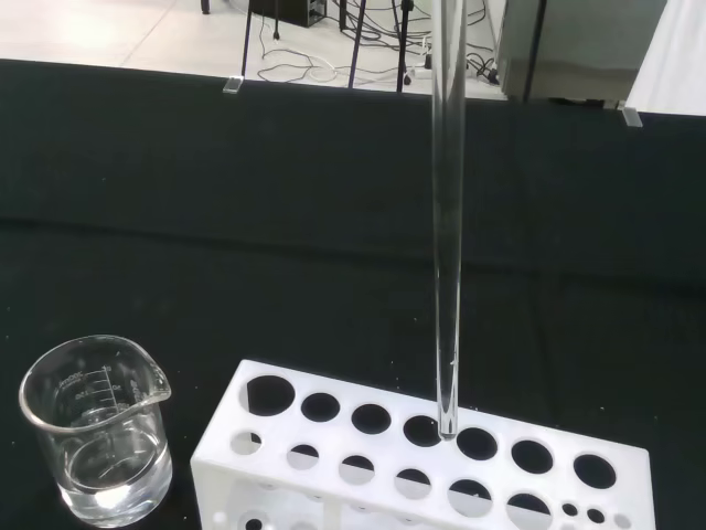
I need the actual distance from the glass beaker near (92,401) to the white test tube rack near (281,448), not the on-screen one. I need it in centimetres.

14.0

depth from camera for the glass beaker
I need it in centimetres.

41.4

